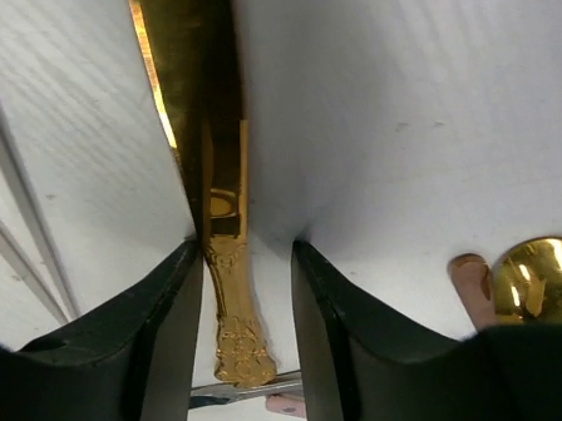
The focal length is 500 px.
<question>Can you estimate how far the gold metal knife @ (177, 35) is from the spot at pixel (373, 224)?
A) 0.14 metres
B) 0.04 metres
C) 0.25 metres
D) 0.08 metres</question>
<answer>D</answer>
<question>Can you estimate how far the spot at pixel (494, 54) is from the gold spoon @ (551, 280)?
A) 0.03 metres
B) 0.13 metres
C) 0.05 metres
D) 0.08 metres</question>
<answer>D</answer>
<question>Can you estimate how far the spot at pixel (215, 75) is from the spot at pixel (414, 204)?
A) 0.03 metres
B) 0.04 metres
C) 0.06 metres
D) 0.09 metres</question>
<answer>C</answer>
